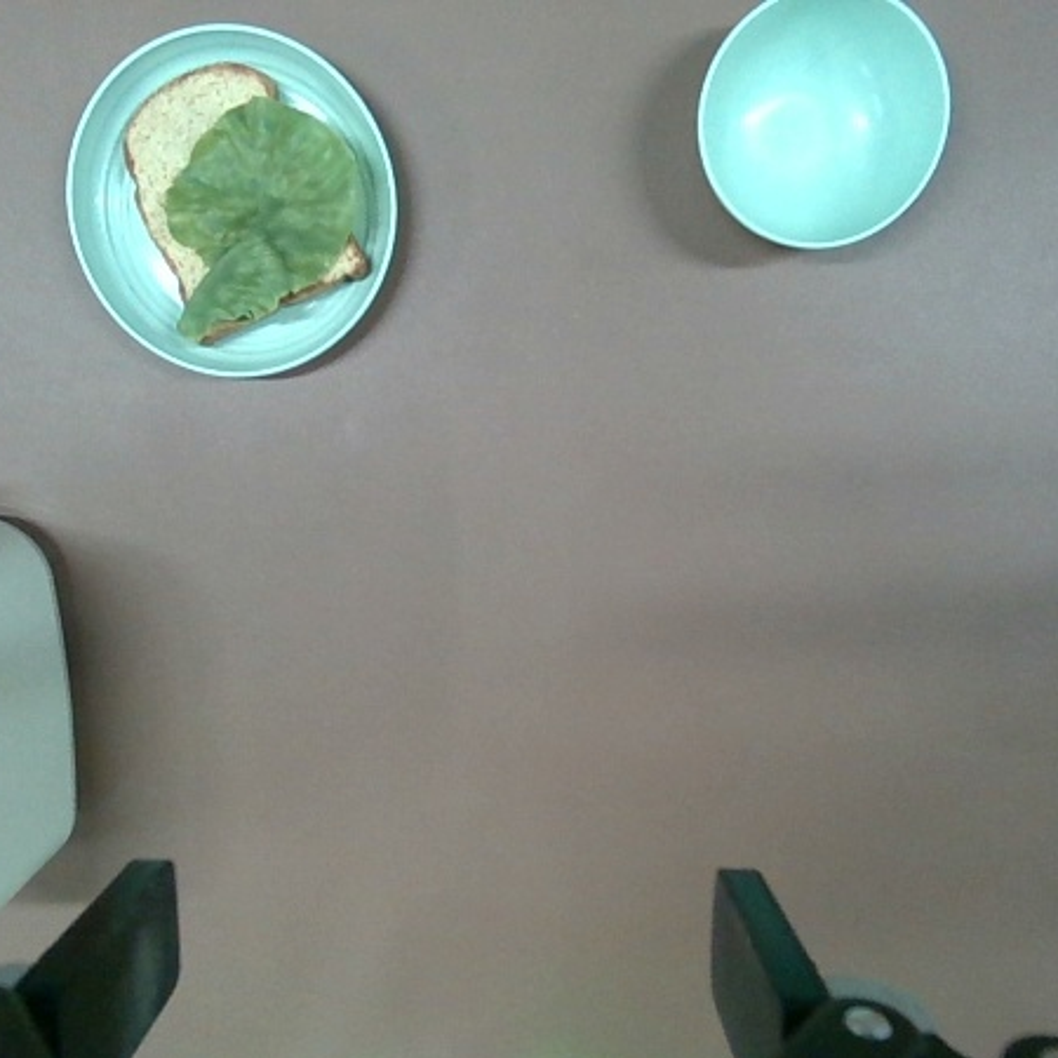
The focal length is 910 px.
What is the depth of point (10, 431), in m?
0.60
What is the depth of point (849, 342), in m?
0.57
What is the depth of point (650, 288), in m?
0.57
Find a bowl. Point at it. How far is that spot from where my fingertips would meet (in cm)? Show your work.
Where the fingertips would meet: at (446, 918), depth ≈ 16.4 cm
Bowl: at (828, 92), depth ≈ 52.7 cm
Ahead = object depth − fingertip depth = 52.7 − 16.4 = 36.3 cm
Right of the fingertips ≈ 20.0 cm
Down from the fingertips ≈ -34.3 cm
Straight-line distance = √(ahead² + right² + down²) = √(36.3² + 20.0² + (-34.3)²) = 53.8 cm
